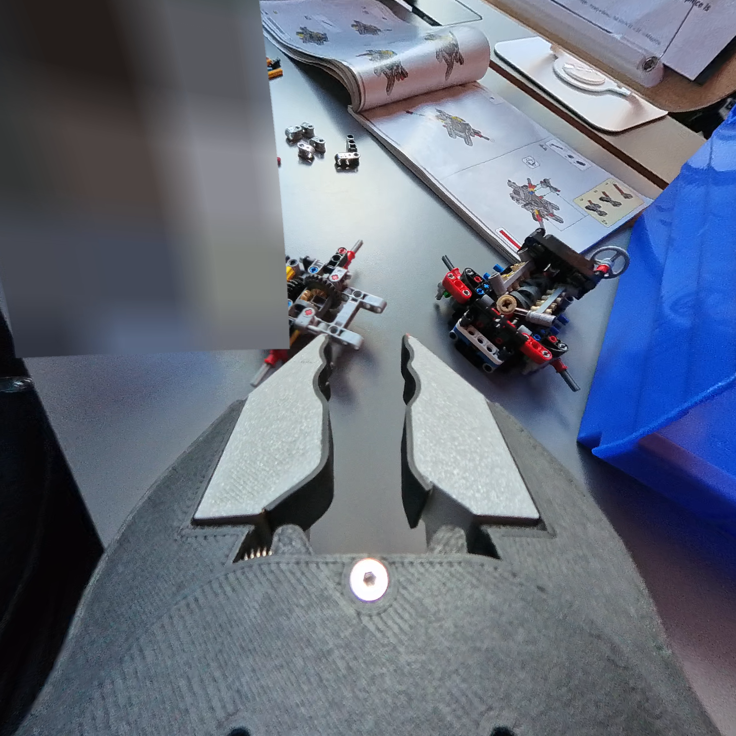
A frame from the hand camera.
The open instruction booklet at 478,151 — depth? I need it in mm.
322 mm.
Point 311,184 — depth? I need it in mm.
275 mm.
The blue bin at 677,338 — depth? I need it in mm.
160 mm.
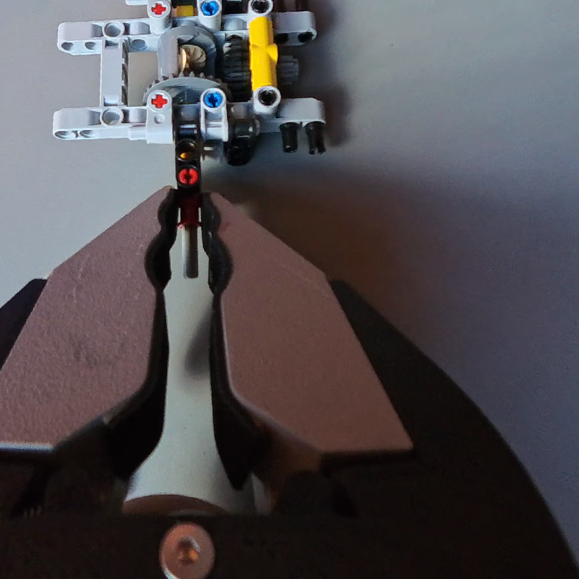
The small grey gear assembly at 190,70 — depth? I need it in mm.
133 mm.
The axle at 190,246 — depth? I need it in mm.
132 mm.
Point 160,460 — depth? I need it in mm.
141 mm.
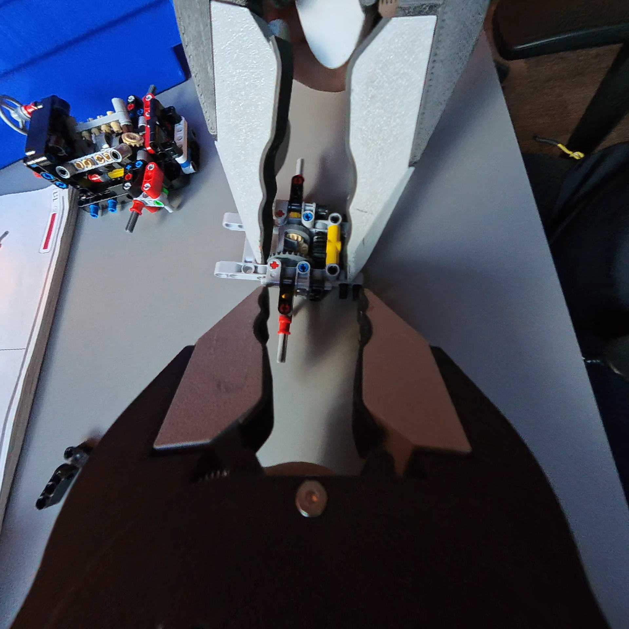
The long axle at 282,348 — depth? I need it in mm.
143 mm.
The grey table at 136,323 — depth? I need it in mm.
179 mm.
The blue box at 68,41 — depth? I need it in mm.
184 mm.
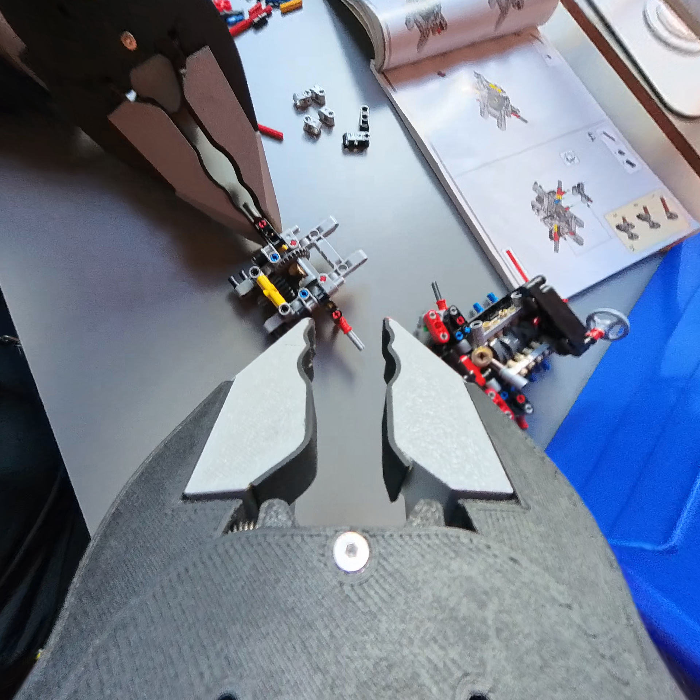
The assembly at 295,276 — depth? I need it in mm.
204 mm.
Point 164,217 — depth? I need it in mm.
219 mm.
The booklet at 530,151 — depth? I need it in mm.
266 mm.
